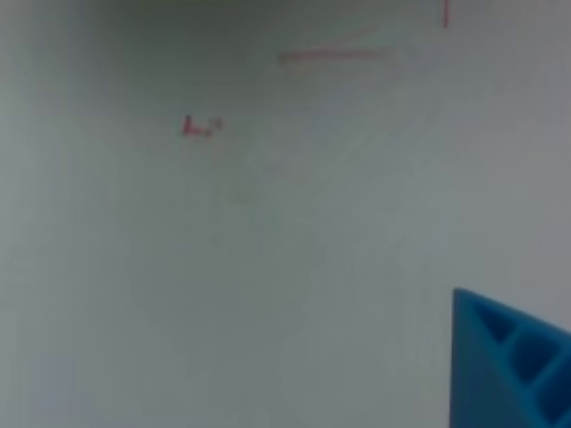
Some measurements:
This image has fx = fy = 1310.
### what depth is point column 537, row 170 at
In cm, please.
41.6 cm.

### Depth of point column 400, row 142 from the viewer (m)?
0.407 m.

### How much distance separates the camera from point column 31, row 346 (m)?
0.417 m.

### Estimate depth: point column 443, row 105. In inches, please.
15.9 in.

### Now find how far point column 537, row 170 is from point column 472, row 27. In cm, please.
5.1 cm.

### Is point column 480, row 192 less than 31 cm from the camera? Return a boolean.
False

